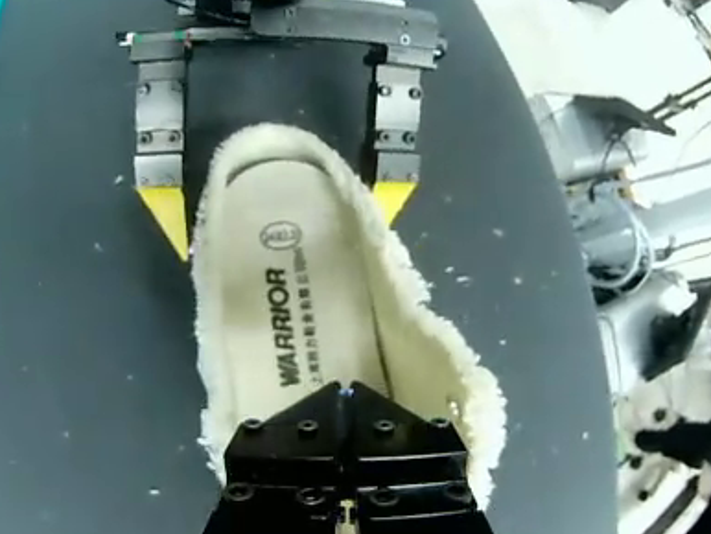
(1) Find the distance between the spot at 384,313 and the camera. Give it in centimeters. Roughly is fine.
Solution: About 15 cm from the camera.
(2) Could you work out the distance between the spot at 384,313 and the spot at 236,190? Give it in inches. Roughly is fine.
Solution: My estimate is 3 in.
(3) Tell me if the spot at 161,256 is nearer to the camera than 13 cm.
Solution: No
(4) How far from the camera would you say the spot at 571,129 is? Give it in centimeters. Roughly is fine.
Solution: Depth: 84 cm.
